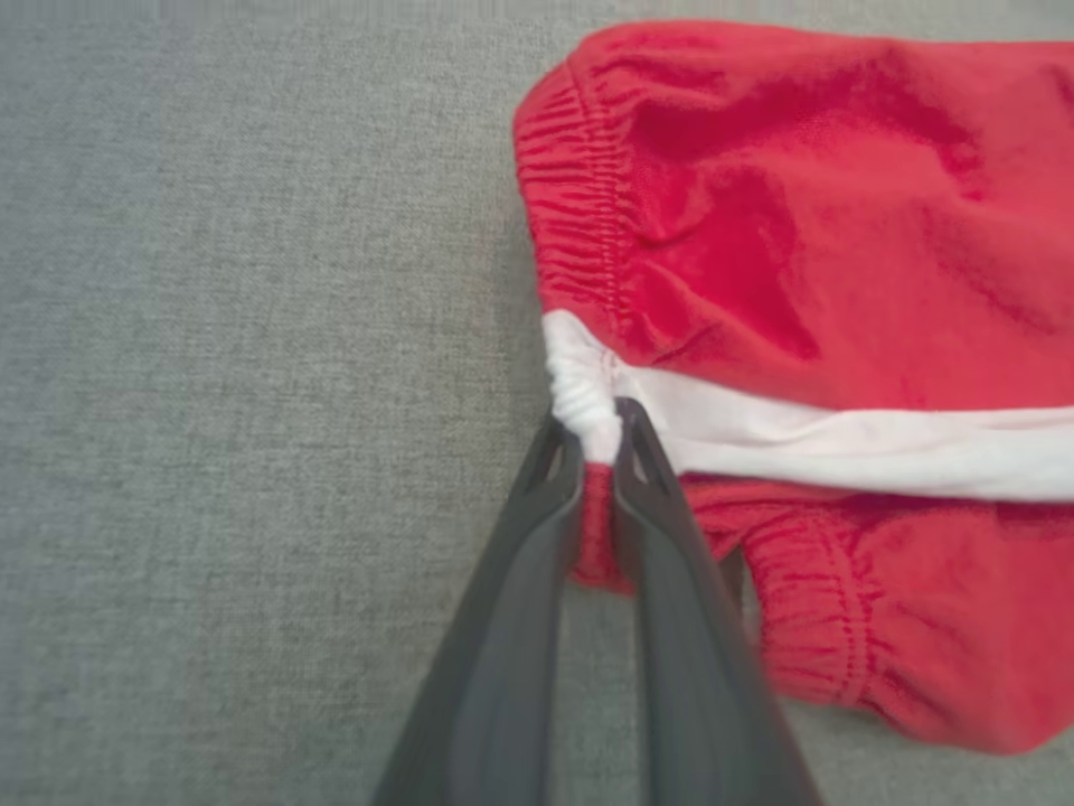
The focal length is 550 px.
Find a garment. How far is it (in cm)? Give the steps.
Location: (915, 255)
Edge pixels: (905, 41), (905, 731)
Apparent span = 731 - 41 = 690 px
Real span ~ 14.0 cm
Depth = focal length * real span / apparent span = 550 * 14.0 / 690 = 11.2 cm
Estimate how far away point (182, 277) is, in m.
0.122
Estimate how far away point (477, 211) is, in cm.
14.3
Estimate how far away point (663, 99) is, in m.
0.106
